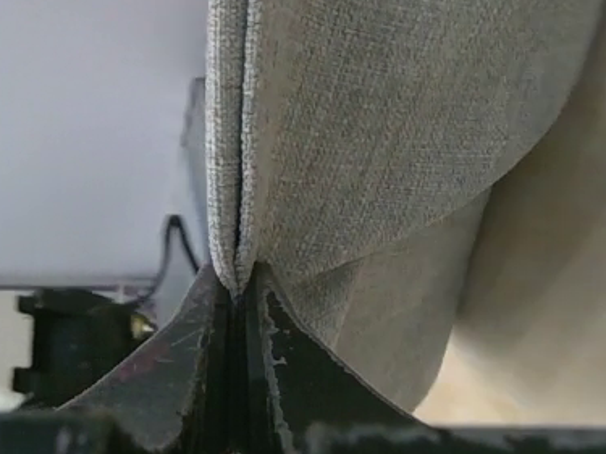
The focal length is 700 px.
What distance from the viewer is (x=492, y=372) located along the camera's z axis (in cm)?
21.5

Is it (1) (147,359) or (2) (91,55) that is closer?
(1) (147,359)

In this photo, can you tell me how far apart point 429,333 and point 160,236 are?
2.012ft

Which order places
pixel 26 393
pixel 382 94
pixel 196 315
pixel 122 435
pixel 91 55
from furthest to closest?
1. pixel 91 55
2. pixel 26 393
3. pixel 382 94
4. pixel 196 315
5. pixel 122 435

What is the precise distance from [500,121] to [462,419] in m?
0.109

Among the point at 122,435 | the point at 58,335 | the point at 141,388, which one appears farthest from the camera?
the point at 58,335

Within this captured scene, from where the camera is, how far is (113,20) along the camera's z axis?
0.605 m

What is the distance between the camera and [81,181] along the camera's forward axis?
0.721 m

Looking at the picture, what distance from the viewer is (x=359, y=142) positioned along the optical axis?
13.9 centimetres

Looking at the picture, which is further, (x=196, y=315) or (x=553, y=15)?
(x=553, y=15)

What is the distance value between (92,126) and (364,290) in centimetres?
56.3

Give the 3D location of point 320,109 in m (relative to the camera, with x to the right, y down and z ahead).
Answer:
(0.003, -0.022, 0.129)

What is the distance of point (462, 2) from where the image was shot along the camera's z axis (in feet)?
0.458

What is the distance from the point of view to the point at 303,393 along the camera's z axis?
83mm

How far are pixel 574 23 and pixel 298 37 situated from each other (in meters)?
0.080

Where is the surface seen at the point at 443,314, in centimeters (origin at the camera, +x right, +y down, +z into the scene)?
(4.4, 2.7, 22.6)

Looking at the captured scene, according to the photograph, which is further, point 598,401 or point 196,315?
point 598,401

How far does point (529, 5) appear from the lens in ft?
0.494

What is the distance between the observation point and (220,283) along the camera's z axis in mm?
126

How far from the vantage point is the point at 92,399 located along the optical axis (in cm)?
8.0

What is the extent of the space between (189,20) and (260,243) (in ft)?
1.763

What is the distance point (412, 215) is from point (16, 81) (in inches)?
22.16

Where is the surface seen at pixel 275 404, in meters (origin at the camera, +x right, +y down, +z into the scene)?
(-0.003, 0.020, 0.079)
